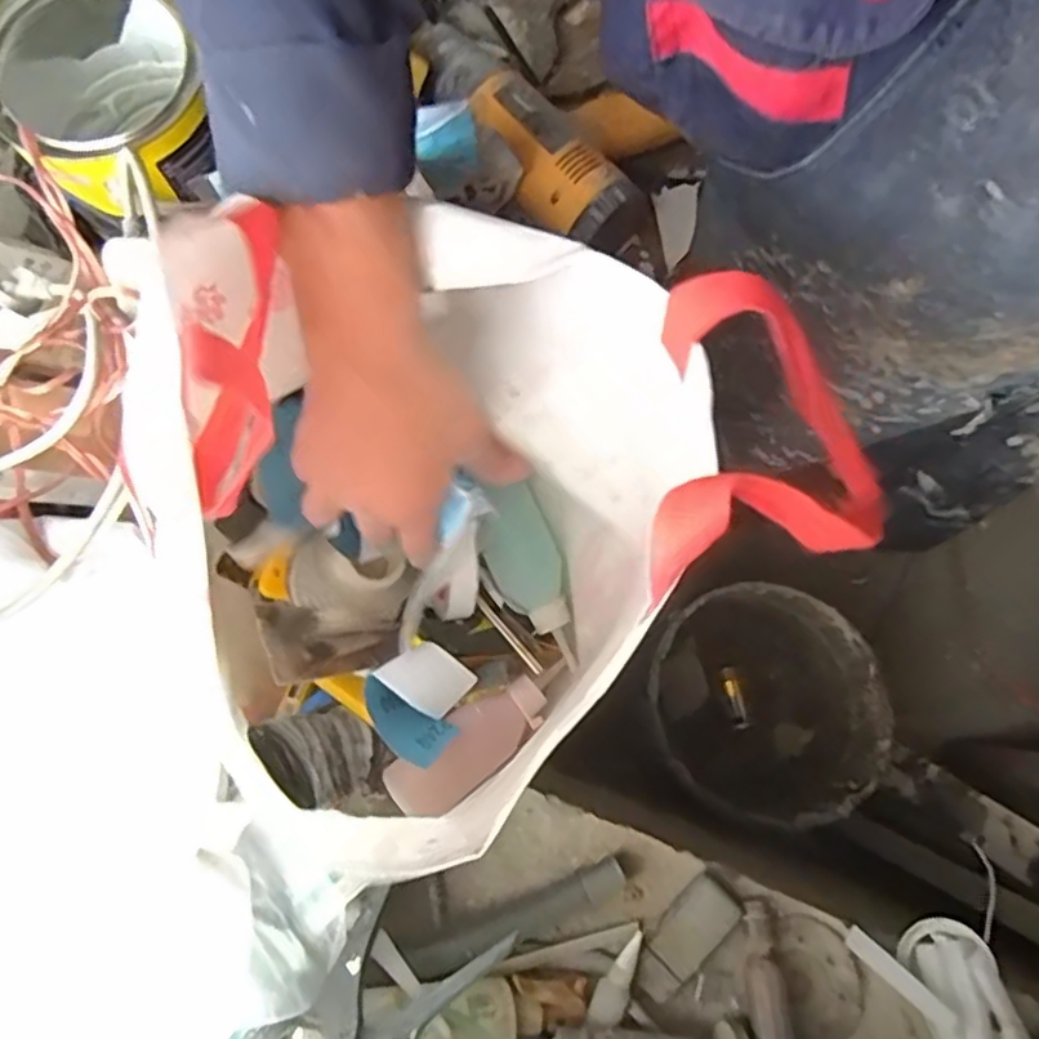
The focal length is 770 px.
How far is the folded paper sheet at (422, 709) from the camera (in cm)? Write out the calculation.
Edge pixels: (460, 661), (387, 748)
Actual size ≈ 6.8 cm
Apparent size = √((460 - 387)² + (748 - 661)²) = 114 px
Distance from the camera = focal length × actual size / apparent size = 770 × 6.8 / 114 = 45.9 cm
